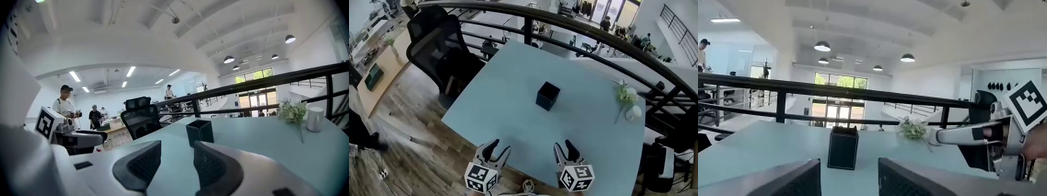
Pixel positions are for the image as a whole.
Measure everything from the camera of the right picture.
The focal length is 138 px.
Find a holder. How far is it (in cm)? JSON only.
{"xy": [844, 149], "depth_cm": 42.2}
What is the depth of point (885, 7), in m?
4.295
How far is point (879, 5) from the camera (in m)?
4.223
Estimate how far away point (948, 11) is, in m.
3.671
